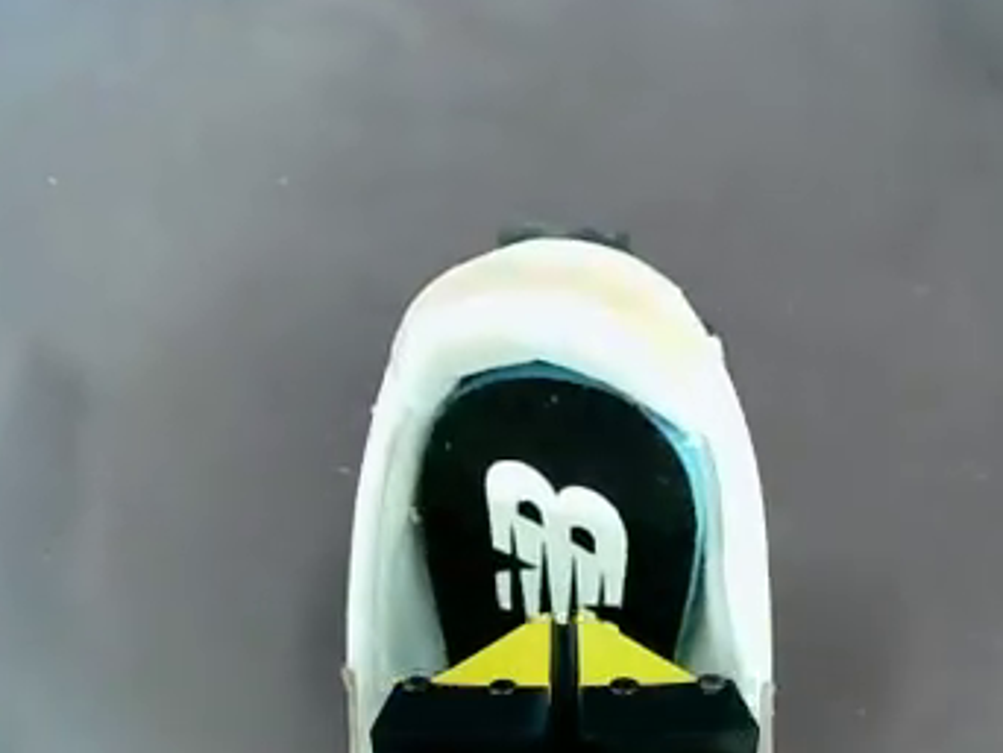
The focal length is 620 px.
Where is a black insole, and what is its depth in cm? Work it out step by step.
Position in the image: (549, 484)
Edges: (421, 521), (696, 514)
Span in the image = √((696 - 421)² + (521 - 514)²) = 275 px
Actual span ≈ 5.7 cm
Depth = focal length · actual span / span in the image = 620 · 5.7 / 275 = 12.9 cm
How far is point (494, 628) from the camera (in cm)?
13.1
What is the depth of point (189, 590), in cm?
20.5
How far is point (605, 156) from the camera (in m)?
0.209
